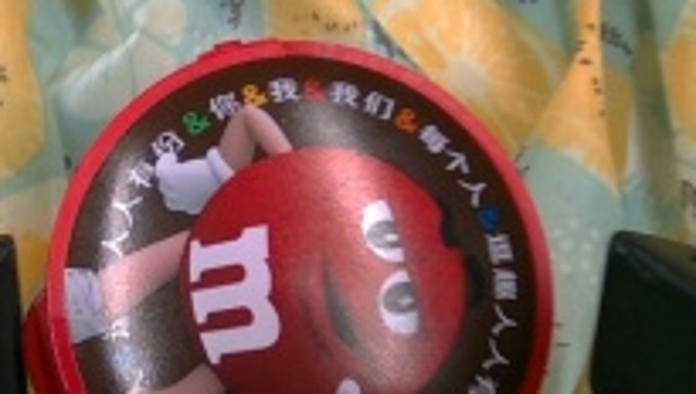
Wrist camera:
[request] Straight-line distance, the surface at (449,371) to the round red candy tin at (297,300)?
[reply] Around 2.1 cm.
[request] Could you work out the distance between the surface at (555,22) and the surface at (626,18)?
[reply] Straight line: 1.5 cm.
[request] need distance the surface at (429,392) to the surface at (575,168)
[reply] roughly 7.2 cm
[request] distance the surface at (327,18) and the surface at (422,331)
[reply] Close to 8.0 cm.
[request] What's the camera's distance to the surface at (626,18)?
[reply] That's 18.2 cm.
